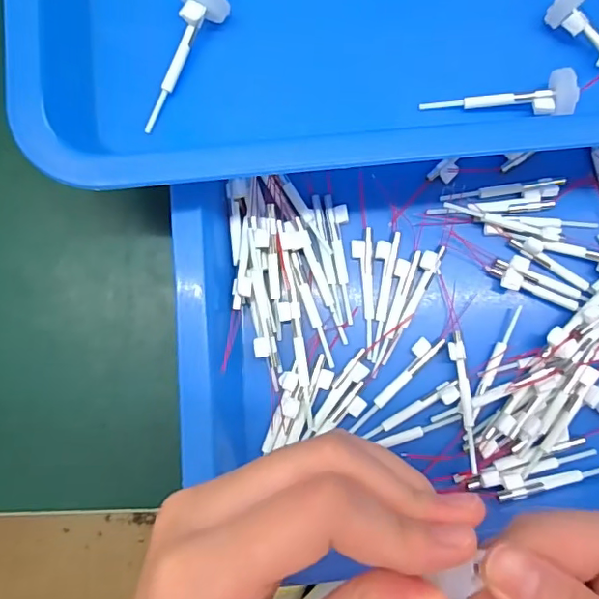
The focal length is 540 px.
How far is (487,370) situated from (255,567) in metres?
0.159

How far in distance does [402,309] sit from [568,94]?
4.72 inches

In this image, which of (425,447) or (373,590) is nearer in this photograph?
(373,590)

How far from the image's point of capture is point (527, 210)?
0.261 metres

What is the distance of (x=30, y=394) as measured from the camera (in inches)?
29.40

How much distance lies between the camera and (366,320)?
10.22 inches

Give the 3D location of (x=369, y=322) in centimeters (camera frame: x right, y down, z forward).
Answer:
(3.4, 1.1, 26.0)

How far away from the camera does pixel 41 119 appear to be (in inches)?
8.38

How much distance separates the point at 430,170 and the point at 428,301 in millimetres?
66

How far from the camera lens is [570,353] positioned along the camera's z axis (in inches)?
9.40

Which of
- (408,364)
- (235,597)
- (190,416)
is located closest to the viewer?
(235,597)

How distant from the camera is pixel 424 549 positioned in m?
0.138

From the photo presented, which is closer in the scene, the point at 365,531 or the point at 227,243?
the point at 365,531

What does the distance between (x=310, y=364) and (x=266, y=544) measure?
0.124 meters

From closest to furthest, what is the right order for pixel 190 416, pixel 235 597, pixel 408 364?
pixel 235 597 < pixel 190 416 < pixel 408 364

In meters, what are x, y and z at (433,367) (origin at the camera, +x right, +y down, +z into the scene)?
(0.064, 0.032, 0.254)

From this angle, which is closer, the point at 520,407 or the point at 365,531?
the point at 365,531

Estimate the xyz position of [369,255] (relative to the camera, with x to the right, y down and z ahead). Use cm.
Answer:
(3.5, -2.2, 26.1)

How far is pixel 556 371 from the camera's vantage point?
0.787 ft

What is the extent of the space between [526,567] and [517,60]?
21.4 cm

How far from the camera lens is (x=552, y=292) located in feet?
0.836

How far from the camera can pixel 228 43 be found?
9.71 inches

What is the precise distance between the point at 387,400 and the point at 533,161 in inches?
5.52
